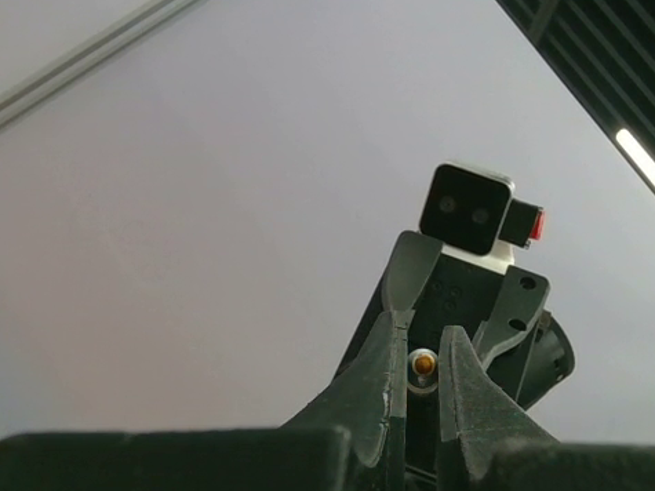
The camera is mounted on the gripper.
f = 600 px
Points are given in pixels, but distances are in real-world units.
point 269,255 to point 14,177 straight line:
382 mm
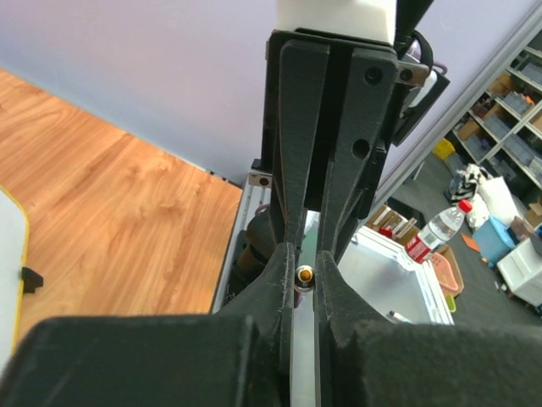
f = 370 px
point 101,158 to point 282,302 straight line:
660 mm
